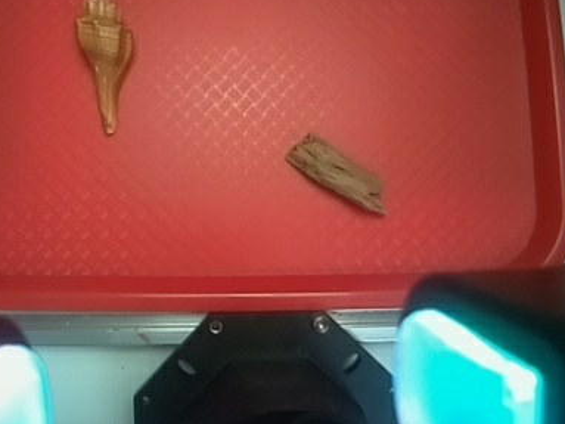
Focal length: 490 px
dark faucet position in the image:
not in view
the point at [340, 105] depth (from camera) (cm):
31.5
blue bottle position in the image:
no blue bottle in this image
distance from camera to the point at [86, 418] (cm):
30.0
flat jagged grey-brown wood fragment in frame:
yes
